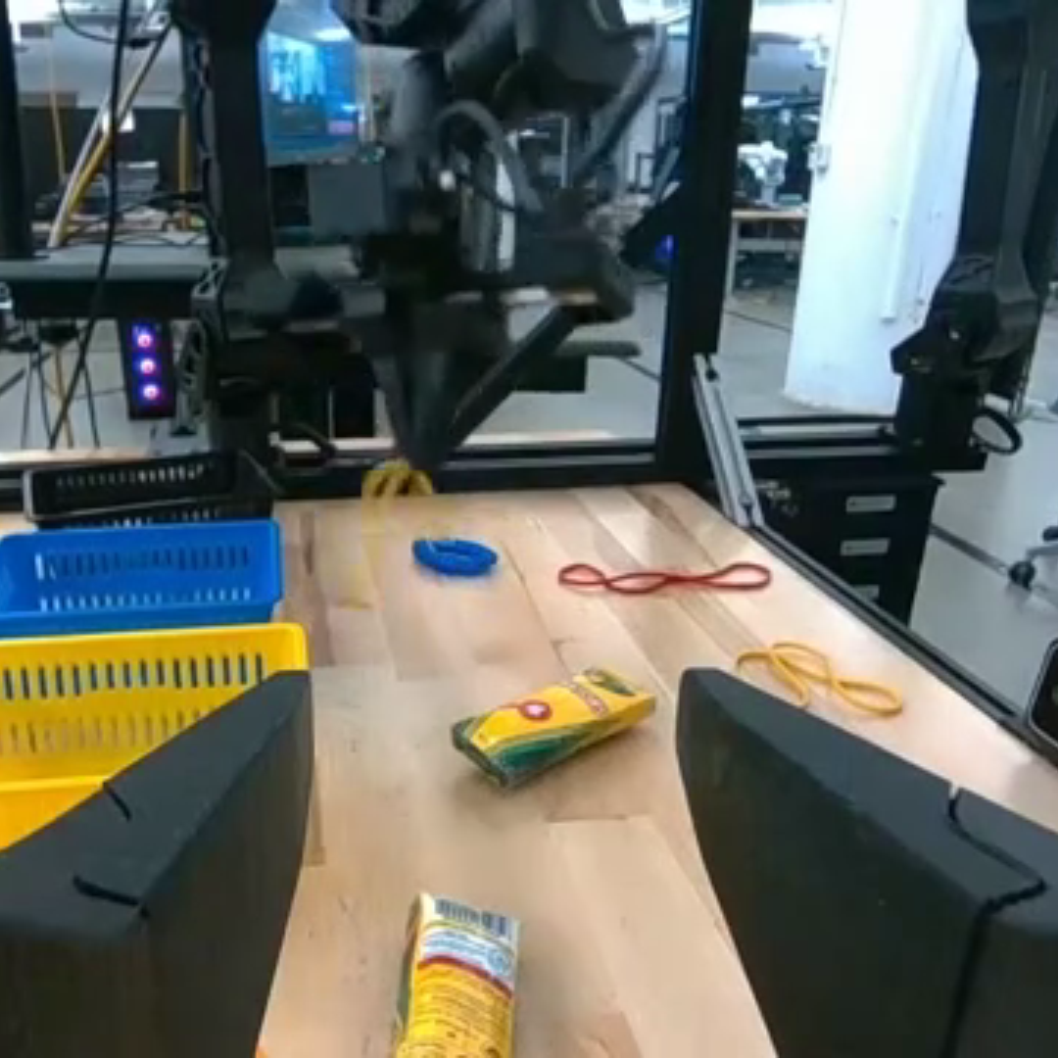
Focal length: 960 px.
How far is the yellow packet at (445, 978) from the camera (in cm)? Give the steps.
Physical size ≈ 3.2 cm
Endpoints: (404, 975), (512, 983)
Apparent size = √((512 - 404)² + (983 - 975)²) = 108 px
Distance = focal length · physical size / apparent size = 960 · 3.2 / 108 = 28.4 cm
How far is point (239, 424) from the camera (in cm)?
73.1
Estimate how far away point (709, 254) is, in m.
0.73
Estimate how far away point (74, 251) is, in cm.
122.5
